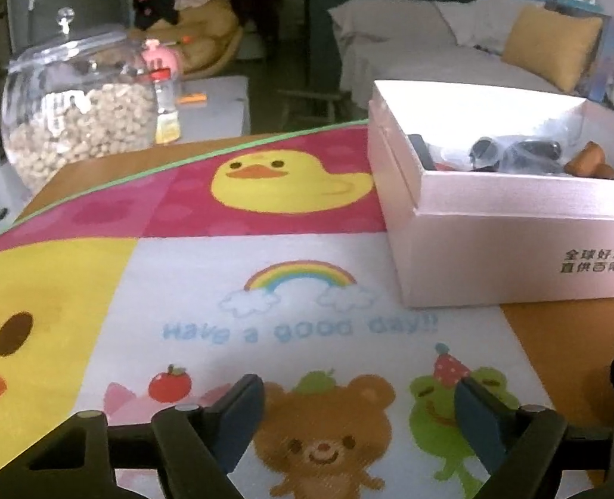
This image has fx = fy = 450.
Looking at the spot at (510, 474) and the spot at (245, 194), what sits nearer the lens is the spot at (510, 474).
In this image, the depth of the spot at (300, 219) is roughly 28.3 cm.
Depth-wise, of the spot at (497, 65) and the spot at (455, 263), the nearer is the spot at (455, 263).
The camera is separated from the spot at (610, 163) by 29.2 cm.
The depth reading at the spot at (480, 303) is 19.9 cm.
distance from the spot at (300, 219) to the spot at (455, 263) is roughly 12.0 cm
